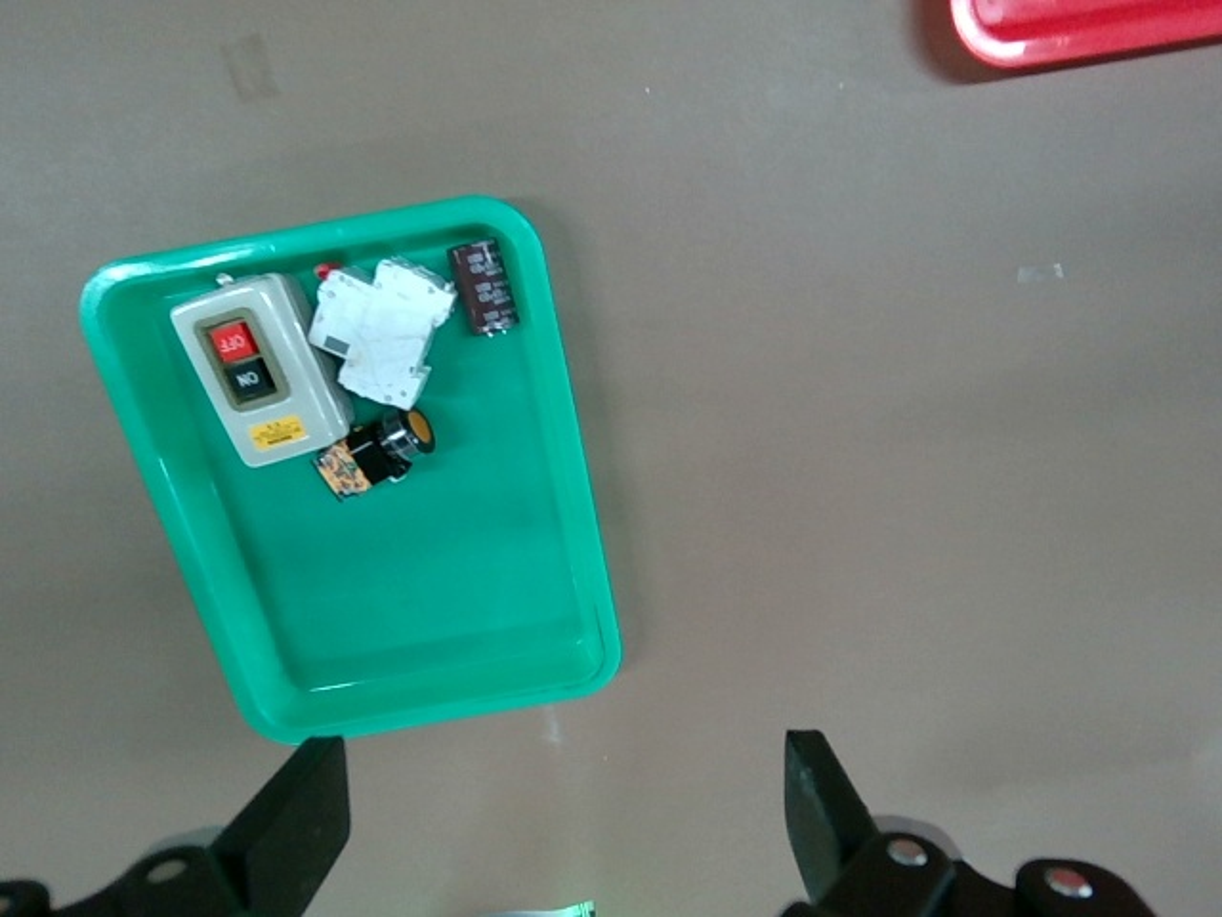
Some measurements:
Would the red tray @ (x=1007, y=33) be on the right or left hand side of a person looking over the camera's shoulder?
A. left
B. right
B. right
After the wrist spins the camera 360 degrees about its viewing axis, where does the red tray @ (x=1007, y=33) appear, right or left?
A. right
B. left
A. right
